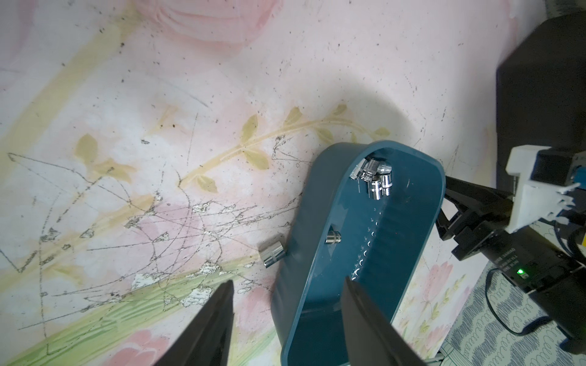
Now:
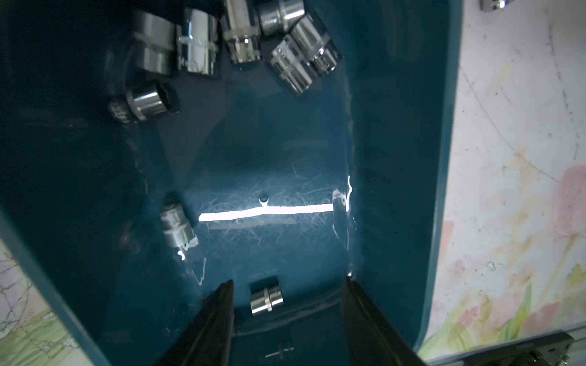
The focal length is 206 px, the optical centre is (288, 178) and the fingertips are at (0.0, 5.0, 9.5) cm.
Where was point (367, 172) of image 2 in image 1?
[380, 241]
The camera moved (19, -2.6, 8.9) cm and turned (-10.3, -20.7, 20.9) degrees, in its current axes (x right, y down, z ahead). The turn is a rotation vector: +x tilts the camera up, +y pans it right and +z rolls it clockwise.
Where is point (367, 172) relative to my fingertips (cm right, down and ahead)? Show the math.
Same point in image 1: (380, 241)
Lens distortion: small
Without the rotation = (380, 241) rotated by (10.3, 20.7, -20.9) degrees = (502, 153)
Parallax in x = 502 - 367 = 135 px
Pixels from centre = 502 - 288 = 214 px
Depth = (focal length · move right - pixels from centre · move ahead) / parallax = (206 · 19 - 214 · 8.9) / 135 = (3914 - 1904.6) / 135 = 2009.4 / 135 = 14.9 cm
Right of the camera = (x - centre x) · depth / focal length = (367 - 288) · 14.9 / 206 = 5.7 cm
Down from the camera = (y - centre y) · depth / focal length = (172 - 178) · 14.9 / 206 = -0.4 cm
From the fingertips = (right, down, depth) - fingertips = (5.7, -0.4, 14.9) - (0.0, 5.0, 9.5) = (5.7, -5.4, 5.4) cm
Between the fingers? no
